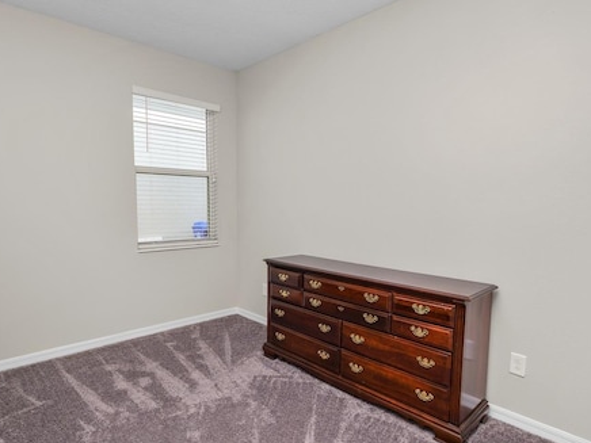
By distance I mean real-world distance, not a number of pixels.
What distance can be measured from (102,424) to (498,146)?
2.63 metres

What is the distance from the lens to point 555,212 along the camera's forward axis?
188 centimetres

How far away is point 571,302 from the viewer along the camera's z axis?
1835mm

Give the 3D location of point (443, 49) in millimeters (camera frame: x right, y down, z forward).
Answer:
(886, -1020, 2283)

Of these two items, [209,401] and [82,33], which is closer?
[209,401]

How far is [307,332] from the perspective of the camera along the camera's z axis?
262 cm

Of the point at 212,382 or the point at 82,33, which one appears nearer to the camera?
the point at 212,382

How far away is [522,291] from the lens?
6.55 ft

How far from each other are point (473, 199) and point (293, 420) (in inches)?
63.5

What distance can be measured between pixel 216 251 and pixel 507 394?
2760 mm

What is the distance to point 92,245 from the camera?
310 cm

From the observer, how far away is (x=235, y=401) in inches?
89.5

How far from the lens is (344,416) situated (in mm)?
2114

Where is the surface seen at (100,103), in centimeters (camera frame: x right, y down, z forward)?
(-153, -92, 308)

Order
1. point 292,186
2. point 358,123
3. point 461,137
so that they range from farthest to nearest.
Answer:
point 292,186, point 358,123, point 461,137

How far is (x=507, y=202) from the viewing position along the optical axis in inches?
80.5

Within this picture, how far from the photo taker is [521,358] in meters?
2.01

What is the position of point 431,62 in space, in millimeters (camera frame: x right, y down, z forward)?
(835, -964, 2343)

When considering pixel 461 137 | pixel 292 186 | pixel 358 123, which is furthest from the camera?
pixel 292 186

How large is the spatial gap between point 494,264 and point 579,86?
0.97 m

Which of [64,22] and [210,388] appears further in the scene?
[64,22]

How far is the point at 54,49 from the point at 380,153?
2466mm

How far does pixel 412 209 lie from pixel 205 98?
7.51ft
